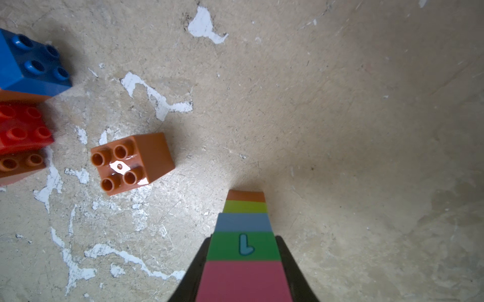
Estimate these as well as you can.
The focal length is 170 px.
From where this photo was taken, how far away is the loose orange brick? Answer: 11.0 centimetres
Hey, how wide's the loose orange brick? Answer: 3.1 centimetres
